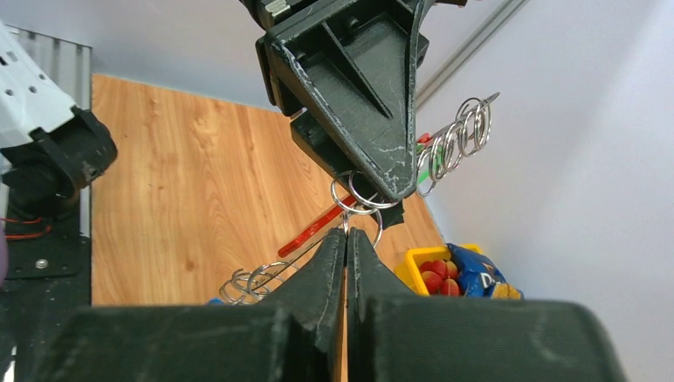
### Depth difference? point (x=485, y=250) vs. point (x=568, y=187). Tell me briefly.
124 mm farther.

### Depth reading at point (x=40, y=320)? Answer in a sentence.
It's 398 mm away.

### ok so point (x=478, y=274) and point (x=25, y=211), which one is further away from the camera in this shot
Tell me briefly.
Looks like point (x=478, y=274).

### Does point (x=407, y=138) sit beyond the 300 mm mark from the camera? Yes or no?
No

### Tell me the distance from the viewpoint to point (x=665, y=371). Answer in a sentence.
It's roughly 585 mm from the lens.

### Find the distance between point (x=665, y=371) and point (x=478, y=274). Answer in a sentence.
They're about 316 mm apart.

